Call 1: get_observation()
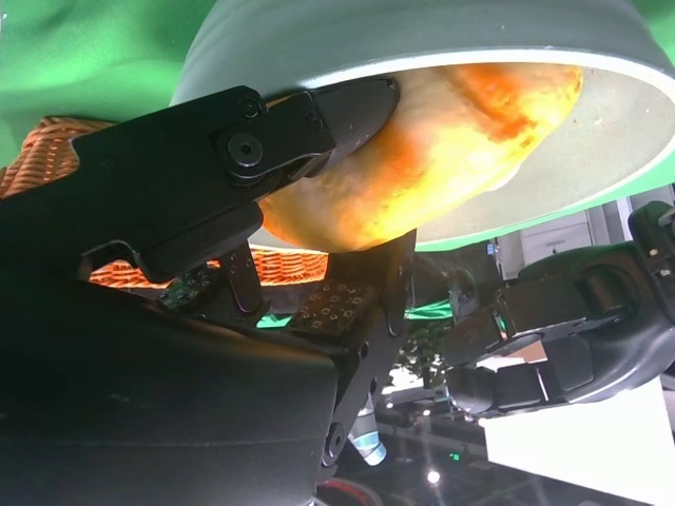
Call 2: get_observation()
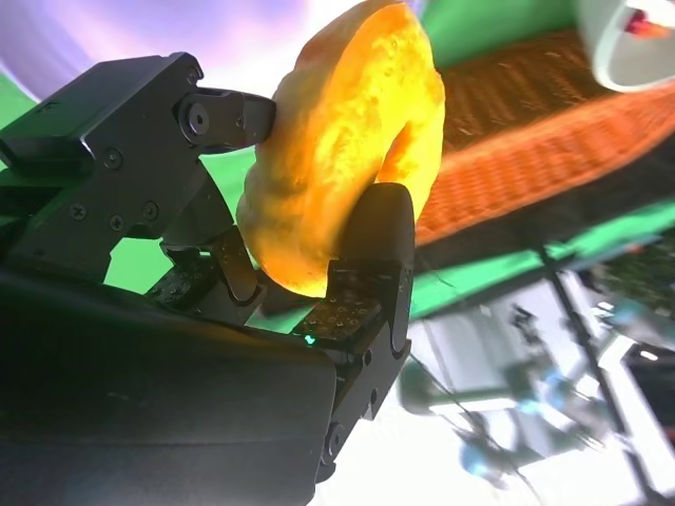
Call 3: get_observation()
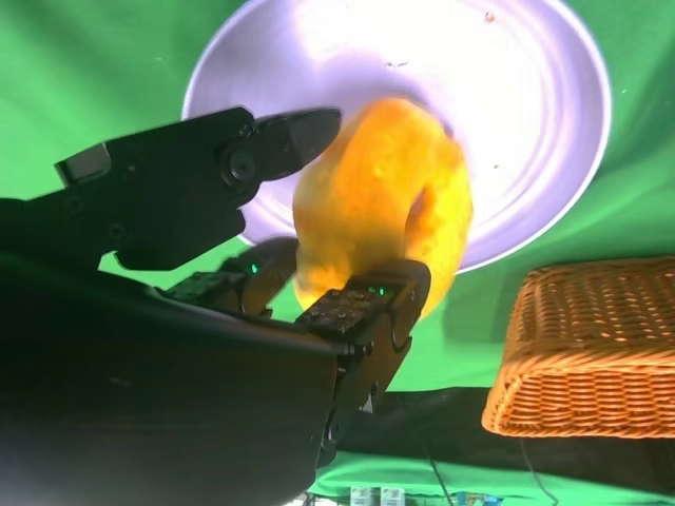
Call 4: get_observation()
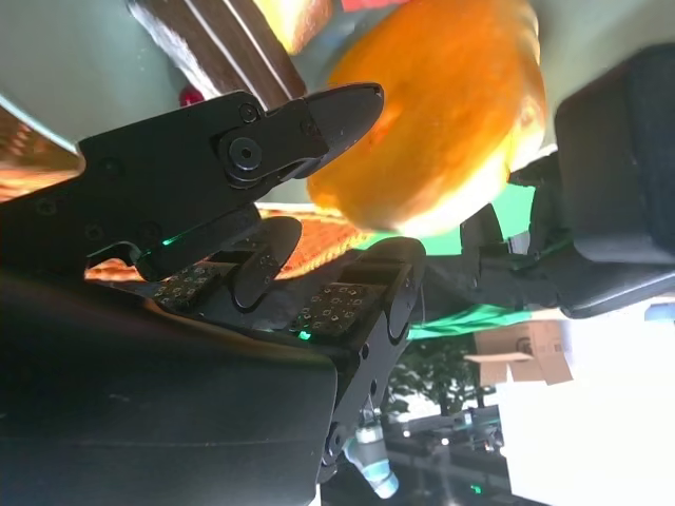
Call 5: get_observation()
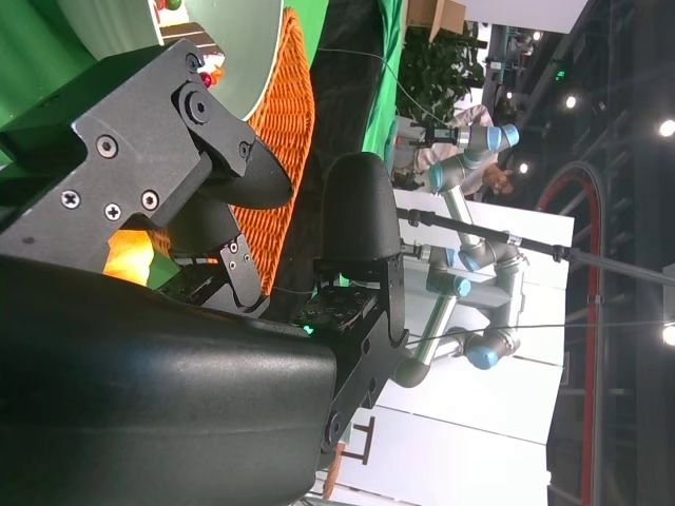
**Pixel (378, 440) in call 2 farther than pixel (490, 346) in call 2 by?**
24.8 cm.

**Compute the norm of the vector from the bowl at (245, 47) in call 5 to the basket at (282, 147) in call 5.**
19.7 cm.

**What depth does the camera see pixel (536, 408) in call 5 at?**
183.9 cm.

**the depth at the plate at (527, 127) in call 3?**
19.8 cm.

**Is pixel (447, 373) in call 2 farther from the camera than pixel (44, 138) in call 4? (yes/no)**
Yes.

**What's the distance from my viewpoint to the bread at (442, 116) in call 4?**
13.2 cm.

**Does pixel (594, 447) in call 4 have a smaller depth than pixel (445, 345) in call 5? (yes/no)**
No.

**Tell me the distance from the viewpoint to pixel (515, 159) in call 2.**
41.7 cm.

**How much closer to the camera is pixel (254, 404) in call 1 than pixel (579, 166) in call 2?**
35.7 cm.

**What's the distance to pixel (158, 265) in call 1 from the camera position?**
6.8 cm.

